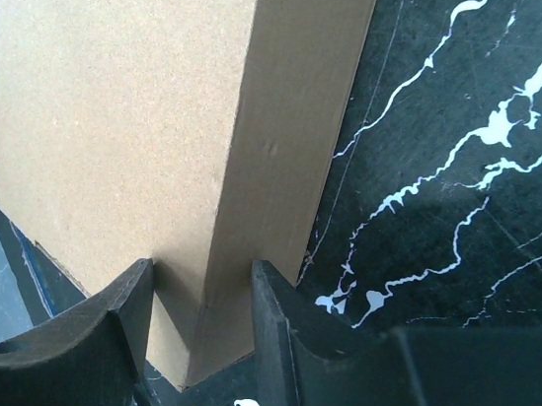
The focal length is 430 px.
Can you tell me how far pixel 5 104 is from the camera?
0.205 metres

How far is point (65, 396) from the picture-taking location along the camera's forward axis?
0.186ft

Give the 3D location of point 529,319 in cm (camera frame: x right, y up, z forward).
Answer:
(7.4, -3.4, 13.0)

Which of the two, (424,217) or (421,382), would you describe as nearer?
(421,382)

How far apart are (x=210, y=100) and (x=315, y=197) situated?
0.203ft

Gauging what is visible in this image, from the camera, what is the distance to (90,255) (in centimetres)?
17.0

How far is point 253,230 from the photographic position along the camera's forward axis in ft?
0.459

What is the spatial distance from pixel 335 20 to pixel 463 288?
9.3 centimetres

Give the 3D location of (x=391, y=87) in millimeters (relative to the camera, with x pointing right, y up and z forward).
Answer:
(40, 39, 149)

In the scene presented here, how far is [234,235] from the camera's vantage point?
0.439ft

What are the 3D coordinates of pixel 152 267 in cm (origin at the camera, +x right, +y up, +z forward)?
(-3.9, -2.1, 13.5)

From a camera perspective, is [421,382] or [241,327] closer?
[421,382]

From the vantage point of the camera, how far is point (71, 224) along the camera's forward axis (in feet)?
0.577

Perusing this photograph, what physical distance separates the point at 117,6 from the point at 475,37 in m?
0.112

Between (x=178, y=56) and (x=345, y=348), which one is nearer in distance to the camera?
(x=345, y=348)

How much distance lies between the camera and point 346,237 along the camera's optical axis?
0.166m

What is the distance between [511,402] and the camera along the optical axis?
3.2 centimetres

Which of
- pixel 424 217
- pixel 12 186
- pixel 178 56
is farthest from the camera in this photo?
pixel 12 186

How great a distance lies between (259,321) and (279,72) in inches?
2.77

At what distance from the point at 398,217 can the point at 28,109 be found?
16.8cm

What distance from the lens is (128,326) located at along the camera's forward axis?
9.7cm

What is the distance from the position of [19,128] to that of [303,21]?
0.496 feet

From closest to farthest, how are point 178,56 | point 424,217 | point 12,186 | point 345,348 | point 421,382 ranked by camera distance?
point 421,382, point 345,348, point 178,56, point 424,217, point 12,186
